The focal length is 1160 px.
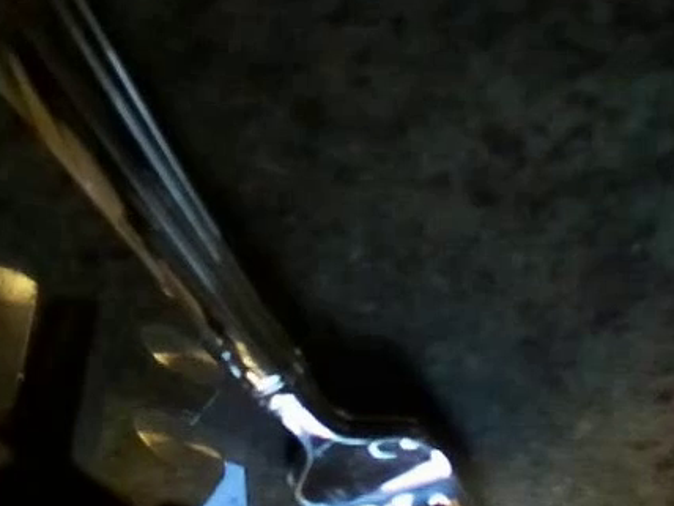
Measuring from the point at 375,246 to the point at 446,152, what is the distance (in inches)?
0.81

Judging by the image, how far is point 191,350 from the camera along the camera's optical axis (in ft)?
0.677

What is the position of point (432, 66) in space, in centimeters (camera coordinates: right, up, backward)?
(1.4, 2.9, -18.4)

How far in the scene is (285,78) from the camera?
7.15 inches

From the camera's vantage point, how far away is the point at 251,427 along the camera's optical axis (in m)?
0.216

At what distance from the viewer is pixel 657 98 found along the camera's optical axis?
0.625 feet

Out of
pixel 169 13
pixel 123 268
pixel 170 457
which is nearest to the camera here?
pixel 169 13

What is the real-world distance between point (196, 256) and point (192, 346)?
0.021 m

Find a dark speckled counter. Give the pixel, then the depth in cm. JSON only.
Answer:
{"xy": [588, 107], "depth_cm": 19.0}

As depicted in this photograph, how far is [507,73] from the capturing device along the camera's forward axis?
18.5 cm

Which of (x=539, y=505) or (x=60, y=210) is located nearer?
(x=60, y=210)

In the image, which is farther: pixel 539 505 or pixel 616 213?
pixel 539 505

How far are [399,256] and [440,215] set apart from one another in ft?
0.033

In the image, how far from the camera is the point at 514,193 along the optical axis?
7.74 inches

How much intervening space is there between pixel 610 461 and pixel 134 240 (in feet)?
0.334

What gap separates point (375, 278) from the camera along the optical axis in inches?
7.98

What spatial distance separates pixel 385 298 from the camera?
0.673ft

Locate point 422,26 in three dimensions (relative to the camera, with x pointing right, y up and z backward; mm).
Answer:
(13, 35, -180)
